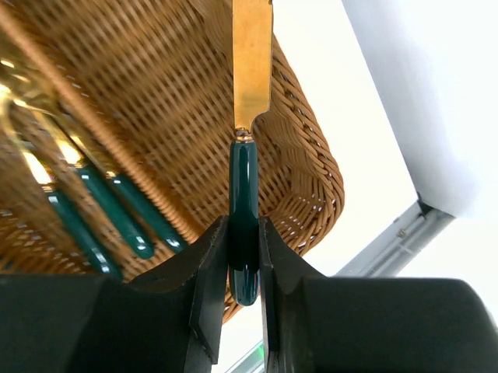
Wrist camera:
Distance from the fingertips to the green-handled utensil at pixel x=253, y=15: 0.089 metres.
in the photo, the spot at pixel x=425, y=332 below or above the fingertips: Below.
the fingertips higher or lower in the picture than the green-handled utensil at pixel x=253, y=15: Lower.
